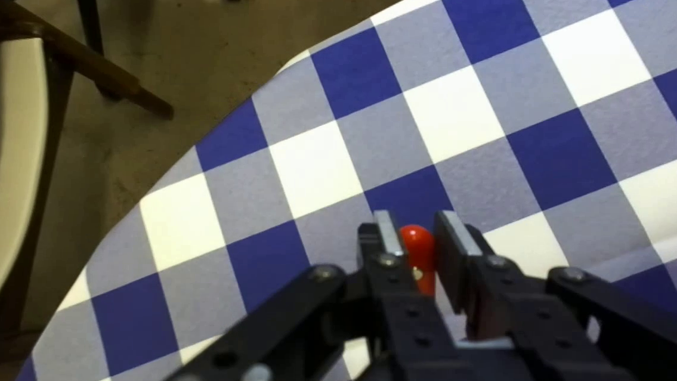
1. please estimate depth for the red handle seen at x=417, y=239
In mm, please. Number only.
162
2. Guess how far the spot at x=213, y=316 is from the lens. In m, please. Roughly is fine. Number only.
0.23
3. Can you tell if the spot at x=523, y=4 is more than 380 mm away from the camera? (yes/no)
No.
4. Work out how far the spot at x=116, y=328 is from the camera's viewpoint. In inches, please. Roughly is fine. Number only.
9
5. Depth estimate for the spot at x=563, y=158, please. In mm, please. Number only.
228
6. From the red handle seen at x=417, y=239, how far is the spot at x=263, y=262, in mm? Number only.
104
